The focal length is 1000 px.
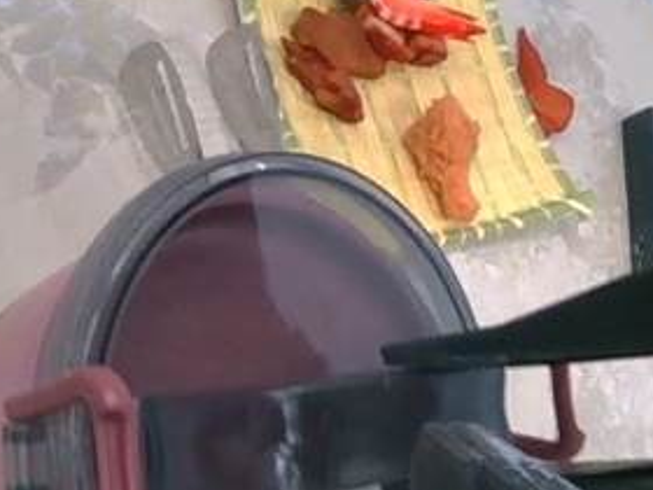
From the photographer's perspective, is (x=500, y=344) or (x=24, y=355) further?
(x=24, y=355)

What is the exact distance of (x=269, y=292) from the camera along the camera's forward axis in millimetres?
258

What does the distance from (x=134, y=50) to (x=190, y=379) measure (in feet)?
0.980

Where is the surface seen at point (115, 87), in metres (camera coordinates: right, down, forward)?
(-0.104, -0.077, 0.485)

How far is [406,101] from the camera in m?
0.605

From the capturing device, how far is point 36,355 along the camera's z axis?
23.9cm

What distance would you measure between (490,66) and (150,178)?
0.894 ft

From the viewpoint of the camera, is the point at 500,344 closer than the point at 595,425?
Yes

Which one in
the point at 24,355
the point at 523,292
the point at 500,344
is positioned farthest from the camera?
the point at 523,292

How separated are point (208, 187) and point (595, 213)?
497 millimetres

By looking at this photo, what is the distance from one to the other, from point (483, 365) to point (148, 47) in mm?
335

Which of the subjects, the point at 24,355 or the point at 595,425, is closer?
the point at 24,355

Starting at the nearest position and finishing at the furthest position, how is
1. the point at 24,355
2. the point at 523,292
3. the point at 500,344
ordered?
the point at 500,344, the point at 24,355, the point at 523,292

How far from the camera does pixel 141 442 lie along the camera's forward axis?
0.204 metres

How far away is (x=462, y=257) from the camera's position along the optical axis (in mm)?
602

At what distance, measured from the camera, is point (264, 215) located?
0.260 metres

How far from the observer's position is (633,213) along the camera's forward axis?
2.351 feet

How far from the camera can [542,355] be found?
0.679 ft

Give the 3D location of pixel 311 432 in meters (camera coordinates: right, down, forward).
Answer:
(-0.004, 0.040, 0.215)

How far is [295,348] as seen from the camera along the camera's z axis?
0.840 ft

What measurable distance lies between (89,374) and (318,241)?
0.274 feet

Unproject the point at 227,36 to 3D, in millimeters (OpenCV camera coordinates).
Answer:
(-52, -106, 513)

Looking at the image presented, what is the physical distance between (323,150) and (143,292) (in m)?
0.324
